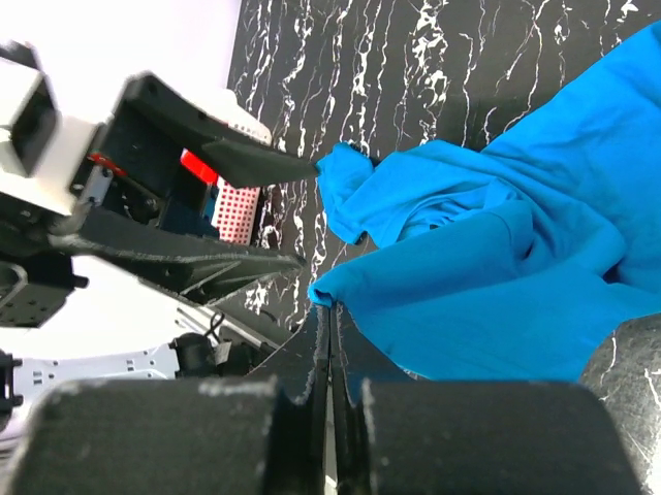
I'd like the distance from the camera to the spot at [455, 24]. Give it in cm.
47.6 cm

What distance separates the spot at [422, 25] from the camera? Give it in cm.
51.0 cm

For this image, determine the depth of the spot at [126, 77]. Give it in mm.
770 mm

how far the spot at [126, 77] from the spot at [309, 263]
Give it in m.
0.524 m

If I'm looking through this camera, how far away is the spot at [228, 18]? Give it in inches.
34.0 in

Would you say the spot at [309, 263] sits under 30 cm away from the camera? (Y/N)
N

